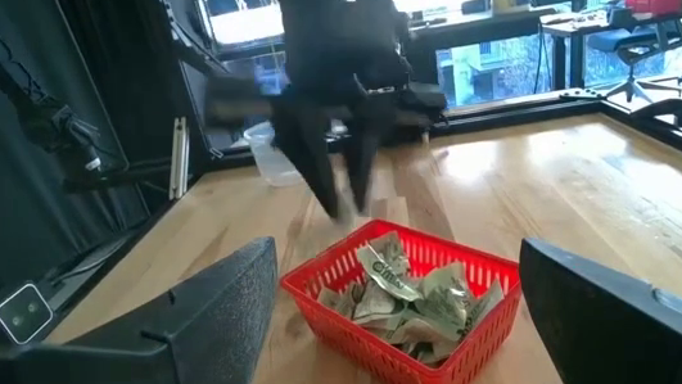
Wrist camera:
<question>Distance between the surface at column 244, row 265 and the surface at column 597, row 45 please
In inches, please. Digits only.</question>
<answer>129.6</answer>
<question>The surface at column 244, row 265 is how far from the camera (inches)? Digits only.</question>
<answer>3.5</answer>
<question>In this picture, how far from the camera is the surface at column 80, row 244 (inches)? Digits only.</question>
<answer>108.2</answer>
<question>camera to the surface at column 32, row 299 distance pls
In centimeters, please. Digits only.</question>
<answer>39.8</answer>
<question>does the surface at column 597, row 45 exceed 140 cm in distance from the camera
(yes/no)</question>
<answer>yes</answer>
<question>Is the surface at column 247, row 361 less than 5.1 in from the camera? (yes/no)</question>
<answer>yes</answer>
